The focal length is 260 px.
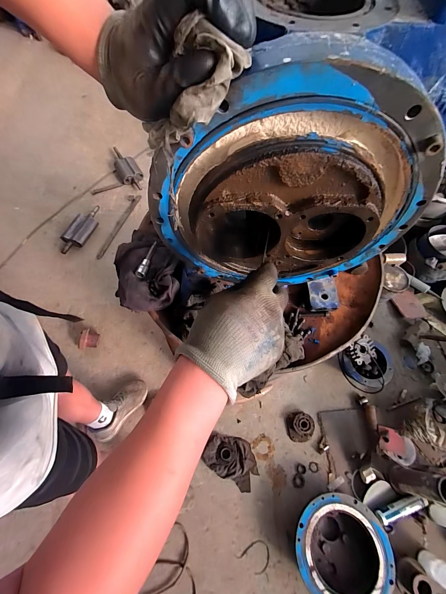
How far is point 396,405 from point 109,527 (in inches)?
64.14

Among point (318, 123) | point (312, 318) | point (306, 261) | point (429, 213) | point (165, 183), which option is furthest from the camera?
point (429, 213)

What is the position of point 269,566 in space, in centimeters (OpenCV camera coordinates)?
(20.9, 121.8, 116.5)

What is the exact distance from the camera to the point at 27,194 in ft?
6.356

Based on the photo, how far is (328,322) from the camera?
1.816 feet

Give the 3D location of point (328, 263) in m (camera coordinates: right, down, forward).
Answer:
(0.165, -0.053, 0.402)

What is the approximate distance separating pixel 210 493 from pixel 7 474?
1.039 metres

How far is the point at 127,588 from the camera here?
0.204m

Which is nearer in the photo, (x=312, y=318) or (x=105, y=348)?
(x=312, y=318)

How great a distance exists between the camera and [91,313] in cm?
152.1

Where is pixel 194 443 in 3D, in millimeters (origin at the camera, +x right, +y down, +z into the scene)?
(-26, 133, 233)

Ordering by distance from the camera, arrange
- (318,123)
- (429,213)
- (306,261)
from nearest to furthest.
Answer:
(318,123)
(306,261)
(429,213)

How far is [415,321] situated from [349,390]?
626mm

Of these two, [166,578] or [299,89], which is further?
[166,578]

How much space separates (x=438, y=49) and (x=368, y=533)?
163.3 cm

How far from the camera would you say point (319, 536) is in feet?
3.880

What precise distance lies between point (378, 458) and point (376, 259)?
124.1 centimetres

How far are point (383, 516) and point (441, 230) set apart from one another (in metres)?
1.609

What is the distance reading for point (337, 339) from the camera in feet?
1.754

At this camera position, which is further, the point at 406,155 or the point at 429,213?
the point at 429,213

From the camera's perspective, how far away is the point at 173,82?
0.209 m

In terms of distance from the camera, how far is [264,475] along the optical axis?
1.261 metres

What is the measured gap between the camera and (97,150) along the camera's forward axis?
216.8 centimetres
